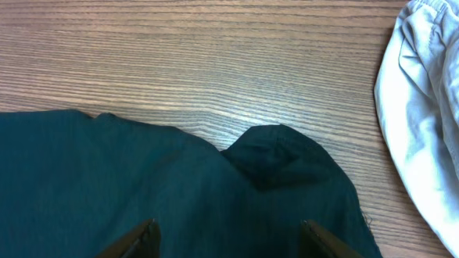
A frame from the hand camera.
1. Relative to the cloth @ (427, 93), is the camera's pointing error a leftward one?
Yes
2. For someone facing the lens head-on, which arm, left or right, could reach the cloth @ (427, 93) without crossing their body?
Left
